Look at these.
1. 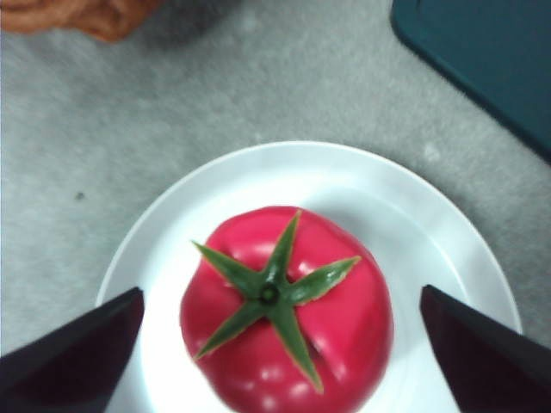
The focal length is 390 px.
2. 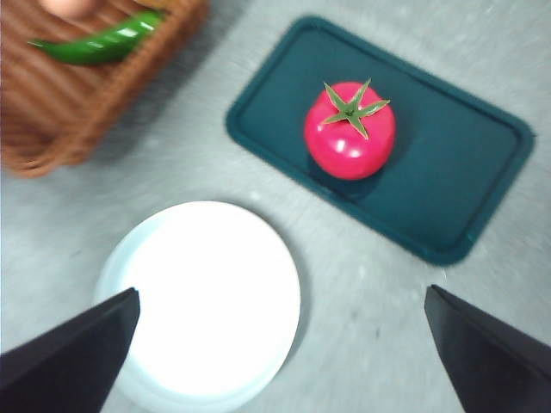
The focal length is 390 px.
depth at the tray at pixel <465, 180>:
36.1 cm.
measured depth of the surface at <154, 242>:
37.8 cm.
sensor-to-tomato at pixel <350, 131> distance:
31.4 cm.
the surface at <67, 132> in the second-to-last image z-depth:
22.6 cm.
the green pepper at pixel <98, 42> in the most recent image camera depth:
39.6 cm.
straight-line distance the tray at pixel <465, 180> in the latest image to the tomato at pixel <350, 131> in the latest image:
12.9 cm.
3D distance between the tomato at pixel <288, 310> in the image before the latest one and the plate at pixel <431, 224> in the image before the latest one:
9.0 cm.
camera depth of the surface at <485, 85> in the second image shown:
38.5 cm.
